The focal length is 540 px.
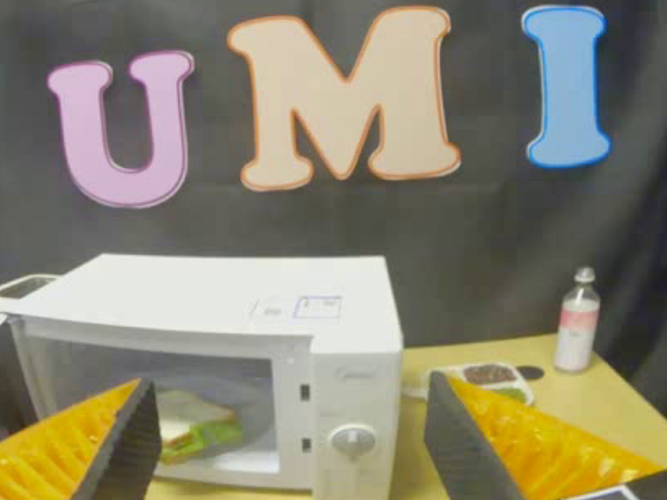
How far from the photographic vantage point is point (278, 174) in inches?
33.84

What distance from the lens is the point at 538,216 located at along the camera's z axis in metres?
0.857

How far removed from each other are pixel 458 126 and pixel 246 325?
1.747 ft

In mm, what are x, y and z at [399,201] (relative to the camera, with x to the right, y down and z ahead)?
(111, -88, 862)

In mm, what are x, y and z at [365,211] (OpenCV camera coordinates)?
(54, -71, 869)

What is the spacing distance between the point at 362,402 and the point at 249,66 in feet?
2.074

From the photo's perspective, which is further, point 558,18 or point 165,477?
point 558,18

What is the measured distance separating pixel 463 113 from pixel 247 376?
57.0cm

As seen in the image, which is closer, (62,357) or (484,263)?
(62,357)

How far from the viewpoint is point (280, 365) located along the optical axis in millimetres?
488

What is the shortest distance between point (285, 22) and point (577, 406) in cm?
83.0

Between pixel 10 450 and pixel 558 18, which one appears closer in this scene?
pixel 10 450

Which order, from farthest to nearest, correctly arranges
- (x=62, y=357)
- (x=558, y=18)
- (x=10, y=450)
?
(x=558, y=18) → (x=62, y=357) → (x=10, y=450)

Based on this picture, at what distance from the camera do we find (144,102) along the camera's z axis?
82.4 cm

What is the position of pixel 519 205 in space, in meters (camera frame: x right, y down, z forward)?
(0.317, -0.077, 0.852)

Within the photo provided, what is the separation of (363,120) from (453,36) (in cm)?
21.9

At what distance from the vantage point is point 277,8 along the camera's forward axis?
0.778 metres

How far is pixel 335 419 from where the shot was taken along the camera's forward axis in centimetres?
47.2

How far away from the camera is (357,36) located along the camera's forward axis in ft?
2.574

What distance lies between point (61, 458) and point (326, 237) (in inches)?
31.01

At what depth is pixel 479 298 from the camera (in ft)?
2.973

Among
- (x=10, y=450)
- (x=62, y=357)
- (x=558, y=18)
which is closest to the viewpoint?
(x=10, y=450)

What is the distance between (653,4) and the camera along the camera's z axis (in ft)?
2.336
